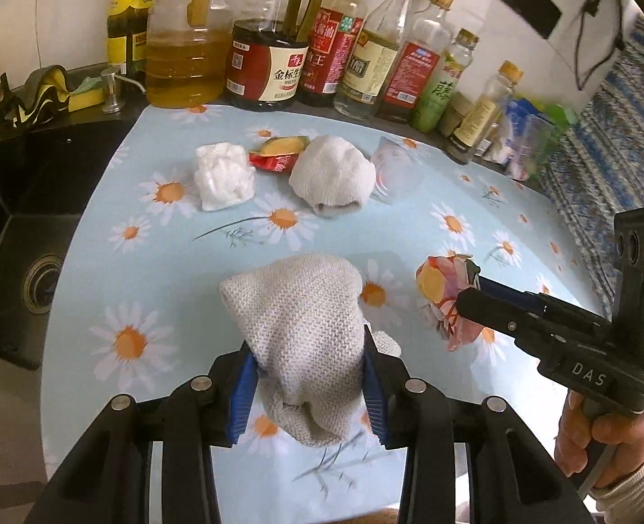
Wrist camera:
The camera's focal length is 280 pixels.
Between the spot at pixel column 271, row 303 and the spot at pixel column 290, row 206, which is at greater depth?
Probably the spot at pixel column 290, row 206.

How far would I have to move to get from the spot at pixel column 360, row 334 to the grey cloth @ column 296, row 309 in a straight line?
They're about 1.0 in apart.

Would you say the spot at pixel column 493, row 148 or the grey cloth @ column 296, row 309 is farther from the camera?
The farther one is the spot at pixel column 493, row 148.

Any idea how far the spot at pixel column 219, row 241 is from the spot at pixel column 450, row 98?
Around 17.9 in.

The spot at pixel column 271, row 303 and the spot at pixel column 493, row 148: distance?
My estimate is 21.8 in.

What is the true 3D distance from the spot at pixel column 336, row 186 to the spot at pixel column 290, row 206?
~2.0 in

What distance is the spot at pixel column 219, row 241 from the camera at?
8.1 in.

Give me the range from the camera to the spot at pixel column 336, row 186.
8.5 in from the camera.

